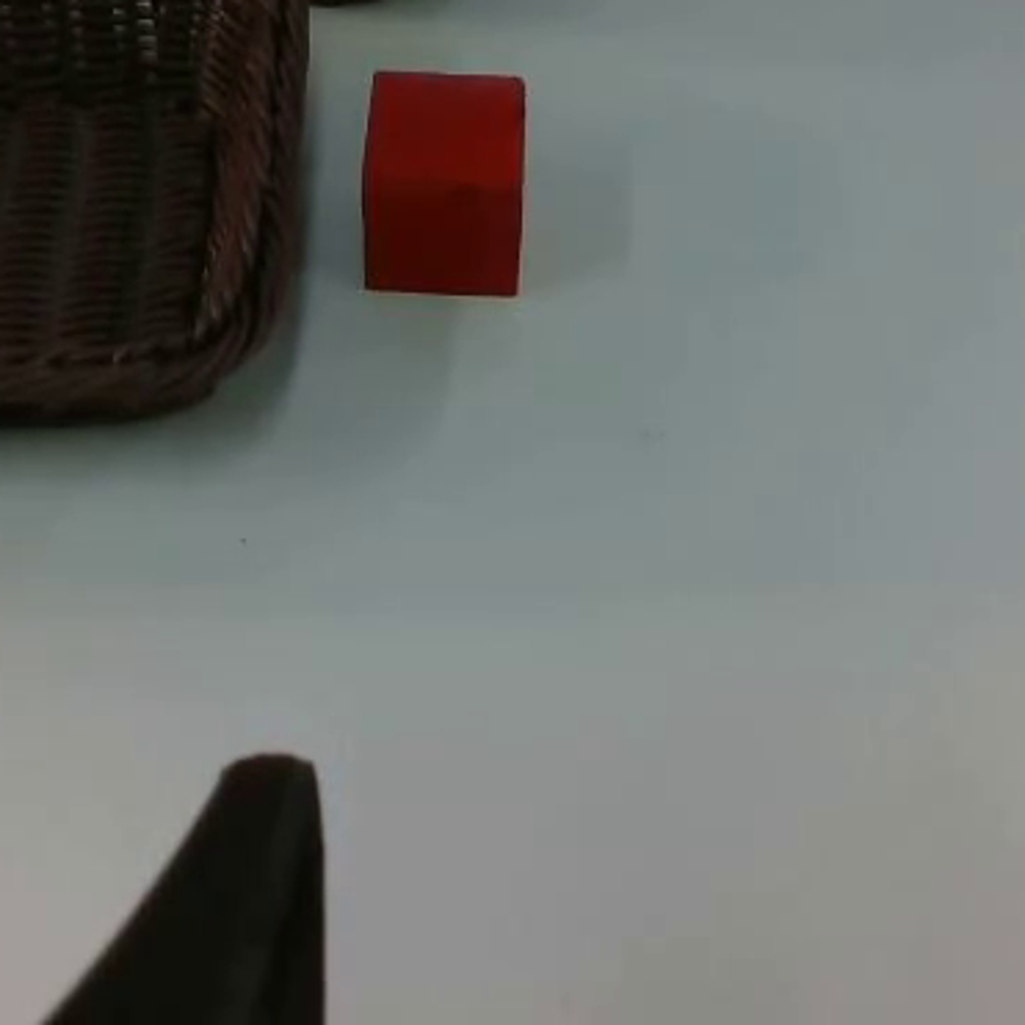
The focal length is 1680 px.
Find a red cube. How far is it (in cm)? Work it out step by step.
Location: (446, 133)
Opposite edges: (444, 75), (444, 294)
Apparent size = 294 - 75 = 219 px
Physical size ≈ 6.6 cm
Depth = focal length · physical size / apparent size = 1680 · 6.6 / 219 = 50.6 cm
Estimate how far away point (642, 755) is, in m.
0.42
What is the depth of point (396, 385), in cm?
50.1
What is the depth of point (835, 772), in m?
0.42
